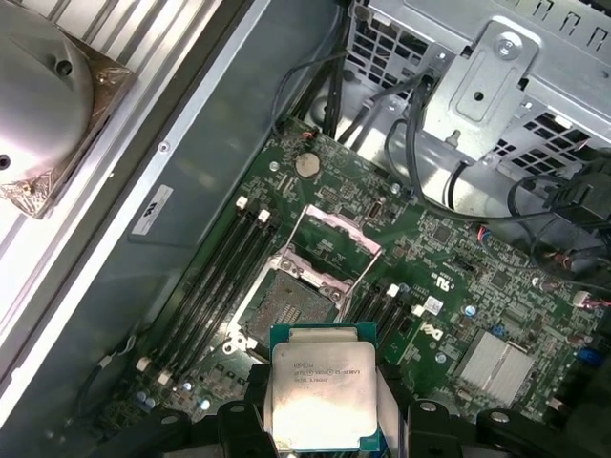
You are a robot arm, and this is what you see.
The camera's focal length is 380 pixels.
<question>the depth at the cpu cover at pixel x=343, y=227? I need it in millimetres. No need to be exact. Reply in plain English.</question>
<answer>307 millimetres, roughly.</answer>
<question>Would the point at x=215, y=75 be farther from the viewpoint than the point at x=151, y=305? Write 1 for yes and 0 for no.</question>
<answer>0</answer>
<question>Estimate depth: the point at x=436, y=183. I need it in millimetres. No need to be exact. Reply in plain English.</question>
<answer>Roughly 322 millimetres.</answer>
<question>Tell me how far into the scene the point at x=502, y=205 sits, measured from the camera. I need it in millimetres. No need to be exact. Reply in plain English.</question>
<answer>320 millimetres from the camera.</answer>
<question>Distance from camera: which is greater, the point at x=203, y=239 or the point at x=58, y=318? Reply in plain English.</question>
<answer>That's the point at x=203, y=239.</answer>
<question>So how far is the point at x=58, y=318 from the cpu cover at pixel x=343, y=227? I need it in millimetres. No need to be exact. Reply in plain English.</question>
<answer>That's roughly 205 millimetres.</answer>
